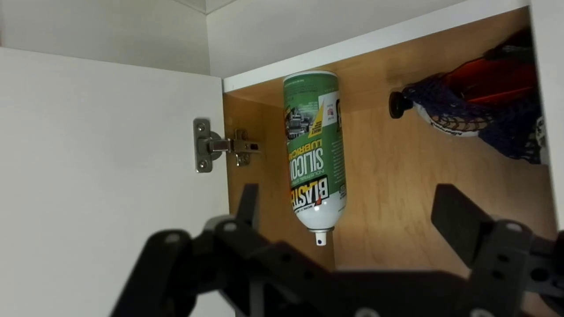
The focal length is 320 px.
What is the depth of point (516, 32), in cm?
28.4
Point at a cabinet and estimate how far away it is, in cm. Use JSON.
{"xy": [384, 189], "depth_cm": 59.2}
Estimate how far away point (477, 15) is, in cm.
25.5
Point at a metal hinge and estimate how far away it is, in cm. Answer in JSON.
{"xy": [206, 145], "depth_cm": 40.0}
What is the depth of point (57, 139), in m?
0.306
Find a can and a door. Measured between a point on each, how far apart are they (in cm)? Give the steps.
Can: pixel (315, 149), depth ≈ 35.3 cm
Door: pixel (110, 167), depth ≈ 33.1 cm
Difference across the image ≈ 21.3 cm
Depth difference = 35.3 − 33.1 = 2.2 cm
Total distance = √(difference across the image² + depth difference²) = √(21.3² + 2.2²) = 21.4 cm
